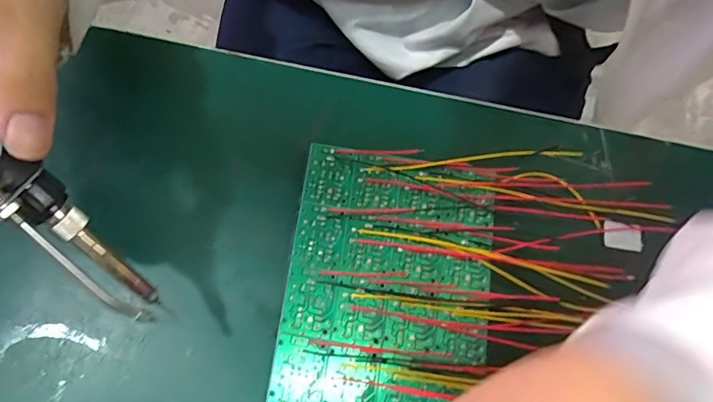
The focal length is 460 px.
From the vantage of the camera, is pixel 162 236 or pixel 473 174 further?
pixel 473 174

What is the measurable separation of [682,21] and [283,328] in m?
0.27

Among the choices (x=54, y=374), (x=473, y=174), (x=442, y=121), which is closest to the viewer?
(x=54, y=374)

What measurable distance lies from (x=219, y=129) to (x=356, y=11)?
183 millimetres

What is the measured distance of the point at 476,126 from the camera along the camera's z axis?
309 mm

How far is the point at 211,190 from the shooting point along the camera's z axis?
0.26 m

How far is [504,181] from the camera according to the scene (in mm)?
272

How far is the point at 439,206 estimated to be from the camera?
261 mm

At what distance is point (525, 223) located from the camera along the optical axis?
10.67 inches

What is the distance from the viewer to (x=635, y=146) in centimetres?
30.0

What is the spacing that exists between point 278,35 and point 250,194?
187 millimetres

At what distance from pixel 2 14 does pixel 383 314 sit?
20.1 centimetres

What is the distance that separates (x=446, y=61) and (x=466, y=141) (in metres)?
0.13

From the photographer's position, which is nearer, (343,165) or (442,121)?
(343,165)

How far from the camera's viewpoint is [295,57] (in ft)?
1.30

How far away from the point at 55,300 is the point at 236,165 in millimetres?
122

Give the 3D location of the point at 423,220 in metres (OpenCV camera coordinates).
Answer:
(0.035, 0.011, 0.257)

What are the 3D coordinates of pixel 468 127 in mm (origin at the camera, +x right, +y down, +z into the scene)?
(68, -45, 308)

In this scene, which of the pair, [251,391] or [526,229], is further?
[526,229]

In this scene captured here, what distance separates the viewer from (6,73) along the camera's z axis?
0.14 metres

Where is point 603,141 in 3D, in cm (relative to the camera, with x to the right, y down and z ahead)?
(14.4, -3.4, 30.5)

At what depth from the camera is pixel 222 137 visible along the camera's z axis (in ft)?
0.89

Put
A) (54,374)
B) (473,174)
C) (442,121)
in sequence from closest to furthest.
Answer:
1. (54,374)
2. (473,174)
3. (442,121)
